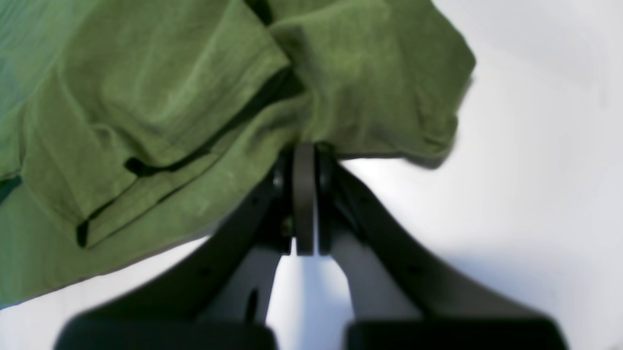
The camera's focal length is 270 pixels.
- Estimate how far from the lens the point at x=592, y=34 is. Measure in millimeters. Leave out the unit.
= 114
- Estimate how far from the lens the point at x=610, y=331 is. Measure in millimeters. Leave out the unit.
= 103
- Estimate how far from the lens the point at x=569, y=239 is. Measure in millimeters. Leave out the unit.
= 110
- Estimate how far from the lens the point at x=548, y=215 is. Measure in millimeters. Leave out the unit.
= 113
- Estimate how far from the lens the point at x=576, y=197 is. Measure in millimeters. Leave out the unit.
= 111
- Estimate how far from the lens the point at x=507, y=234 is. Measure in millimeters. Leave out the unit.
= 117
